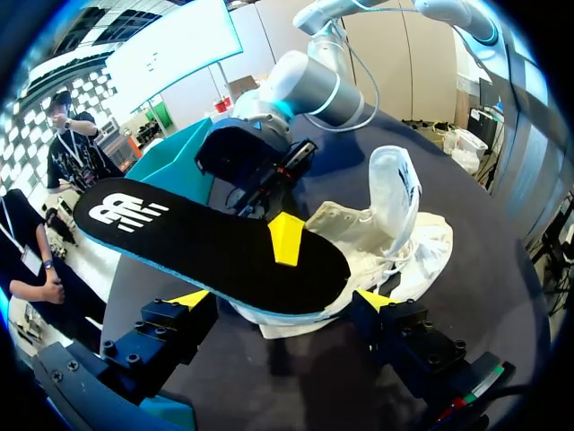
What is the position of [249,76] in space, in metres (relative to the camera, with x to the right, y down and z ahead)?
(-0.302, -1.220, 1.259)

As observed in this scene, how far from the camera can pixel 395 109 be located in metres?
1.798

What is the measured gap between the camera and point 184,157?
365 millimetres

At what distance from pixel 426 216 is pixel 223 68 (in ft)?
7.576

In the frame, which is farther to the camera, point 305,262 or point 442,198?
point 442,198

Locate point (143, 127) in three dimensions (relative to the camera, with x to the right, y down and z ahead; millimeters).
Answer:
(-4807, -3135, 4553)

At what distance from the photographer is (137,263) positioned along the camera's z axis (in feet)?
1.197

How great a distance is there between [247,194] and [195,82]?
8.287 feet

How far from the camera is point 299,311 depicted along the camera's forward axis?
12.6cm

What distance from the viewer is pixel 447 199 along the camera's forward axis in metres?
0.265

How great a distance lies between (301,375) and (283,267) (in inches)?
5.89

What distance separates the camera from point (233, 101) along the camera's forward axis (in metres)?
1.432

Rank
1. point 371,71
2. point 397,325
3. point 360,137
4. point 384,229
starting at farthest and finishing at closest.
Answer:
point 371,71, point 360,137, point 384,229, point 397,325

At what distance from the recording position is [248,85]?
4.392 ft

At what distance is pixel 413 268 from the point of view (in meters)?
0.162

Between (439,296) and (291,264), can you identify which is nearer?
(291,264)

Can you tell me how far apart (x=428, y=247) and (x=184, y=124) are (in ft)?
9.432

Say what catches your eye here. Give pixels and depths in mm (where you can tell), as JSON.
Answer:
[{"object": "insole", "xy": [207, 237], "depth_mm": 117}, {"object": "shoe", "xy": [395, 225]}]
